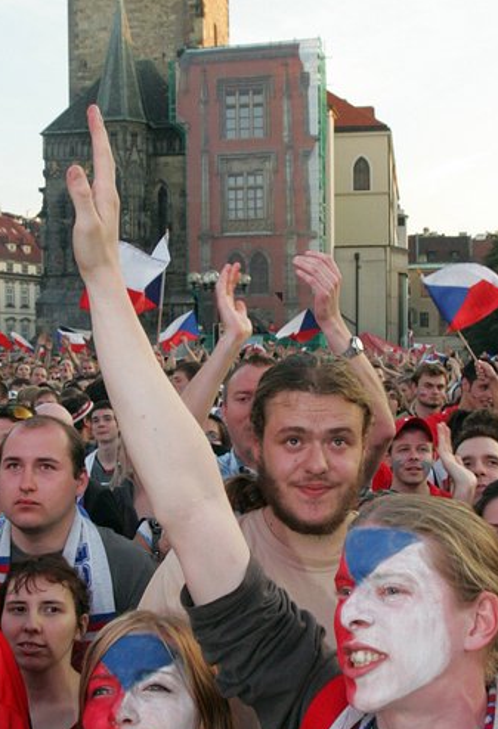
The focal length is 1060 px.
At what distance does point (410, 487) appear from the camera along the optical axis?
5419 mm

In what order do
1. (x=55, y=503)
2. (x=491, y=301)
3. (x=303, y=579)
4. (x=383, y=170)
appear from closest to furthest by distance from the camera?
(x=303, y=579) < (x=55, y=503) < (x=491, y=301) < (x=383, y=170)

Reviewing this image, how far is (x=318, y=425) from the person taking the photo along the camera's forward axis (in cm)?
289

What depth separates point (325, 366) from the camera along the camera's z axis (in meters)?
3.03

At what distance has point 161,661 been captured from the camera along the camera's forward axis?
2040mm

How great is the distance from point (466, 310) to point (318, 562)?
731 cm

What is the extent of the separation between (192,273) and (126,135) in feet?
23.2

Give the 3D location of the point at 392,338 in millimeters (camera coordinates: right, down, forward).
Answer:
(8593, -1491, 63550)

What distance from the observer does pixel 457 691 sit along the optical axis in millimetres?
1796

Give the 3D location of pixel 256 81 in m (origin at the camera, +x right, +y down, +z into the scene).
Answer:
(0.34, -13.03, 49.71)

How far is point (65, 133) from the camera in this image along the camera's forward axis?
4963cm

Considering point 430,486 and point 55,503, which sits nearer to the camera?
point 55,503

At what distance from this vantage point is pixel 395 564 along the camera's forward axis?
188 cm

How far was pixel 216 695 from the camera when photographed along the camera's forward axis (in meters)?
2.09

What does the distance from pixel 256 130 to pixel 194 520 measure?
49.0m

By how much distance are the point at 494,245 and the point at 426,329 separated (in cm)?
1006

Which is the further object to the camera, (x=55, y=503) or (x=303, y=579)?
(x=55, y=503)

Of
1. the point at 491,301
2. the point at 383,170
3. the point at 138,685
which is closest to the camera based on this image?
the point at 138,685

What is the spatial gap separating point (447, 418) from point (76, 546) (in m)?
4.51

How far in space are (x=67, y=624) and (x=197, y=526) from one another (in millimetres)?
1233

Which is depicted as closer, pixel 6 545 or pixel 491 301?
pixel 6 545

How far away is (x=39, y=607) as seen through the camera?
10.2 ft

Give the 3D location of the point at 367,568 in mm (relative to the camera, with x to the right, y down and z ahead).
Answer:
(214, 371, 1890)
